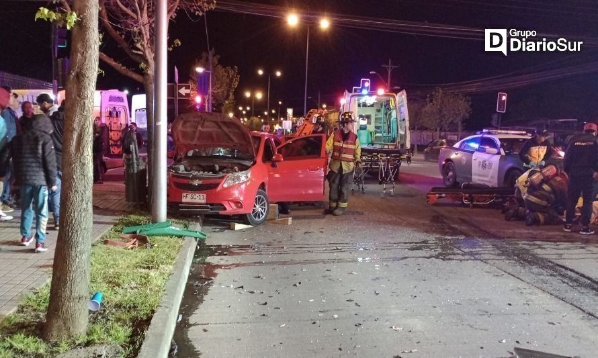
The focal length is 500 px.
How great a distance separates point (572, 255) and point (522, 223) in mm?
2515

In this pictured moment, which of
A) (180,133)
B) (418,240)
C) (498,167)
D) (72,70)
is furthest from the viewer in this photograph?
(498,167)

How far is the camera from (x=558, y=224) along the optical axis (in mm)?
9312

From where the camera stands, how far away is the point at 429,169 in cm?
2317

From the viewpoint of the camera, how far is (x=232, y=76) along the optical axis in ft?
136

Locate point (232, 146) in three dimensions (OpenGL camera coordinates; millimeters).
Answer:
(-1265, 617, -9578)

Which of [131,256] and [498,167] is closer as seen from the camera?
[131,256]

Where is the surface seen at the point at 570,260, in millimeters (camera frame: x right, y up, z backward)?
(3662, -1107, -6766)

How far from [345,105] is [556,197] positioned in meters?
9.58

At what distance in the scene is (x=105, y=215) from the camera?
342 inches

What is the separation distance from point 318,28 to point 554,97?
33393 mm

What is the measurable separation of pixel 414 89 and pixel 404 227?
49.2m

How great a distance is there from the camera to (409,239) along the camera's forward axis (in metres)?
8.02

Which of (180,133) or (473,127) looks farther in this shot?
(473,127)

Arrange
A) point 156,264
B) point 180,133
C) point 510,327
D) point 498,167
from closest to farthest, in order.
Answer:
point 510,327
point 156,264
point 180,133
point 498,167

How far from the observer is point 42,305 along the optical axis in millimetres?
4289

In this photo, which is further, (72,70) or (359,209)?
(359,209)

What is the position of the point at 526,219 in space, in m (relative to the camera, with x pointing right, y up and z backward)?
(4.25, -0.75, -9.35)

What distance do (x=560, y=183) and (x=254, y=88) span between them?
198 ft

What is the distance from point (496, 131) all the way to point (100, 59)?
10.3m

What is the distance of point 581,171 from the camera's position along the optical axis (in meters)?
8.47

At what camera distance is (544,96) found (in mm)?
50969

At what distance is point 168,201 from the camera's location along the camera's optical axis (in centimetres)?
849
